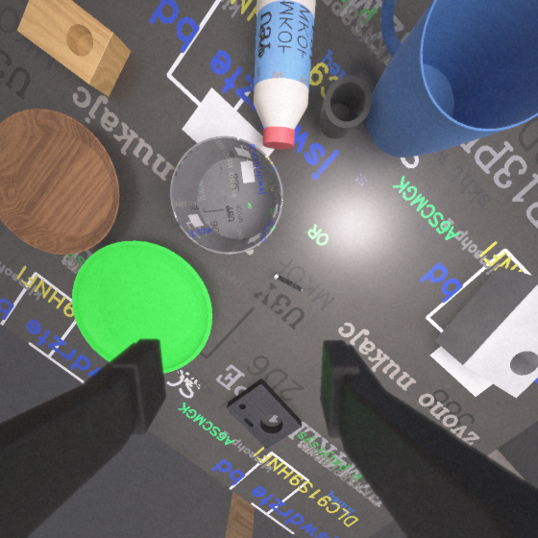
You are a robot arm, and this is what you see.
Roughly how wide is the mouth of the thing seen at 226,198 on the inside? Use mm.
98mm
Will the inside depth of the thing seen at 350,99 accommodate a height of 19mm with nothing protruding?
Yes
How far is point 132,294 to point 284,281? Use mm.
186mm
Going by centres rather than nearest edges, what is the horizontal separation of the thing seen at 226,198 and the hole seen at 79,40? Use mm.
192mm
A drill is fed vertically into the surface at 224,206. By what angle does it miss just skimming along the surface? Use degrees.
90°
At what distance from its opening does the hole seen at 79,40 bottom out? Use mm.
13mm
